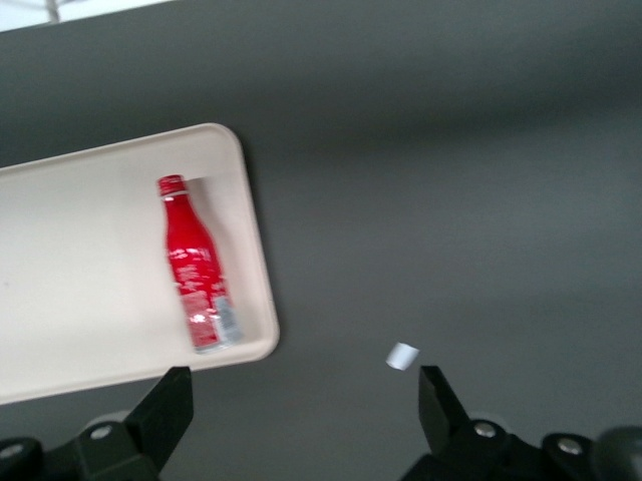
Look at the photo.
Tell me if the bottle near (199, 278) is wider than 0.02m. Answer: Yes
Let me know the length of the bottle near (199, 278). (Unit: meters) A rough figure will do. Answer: 0.19m
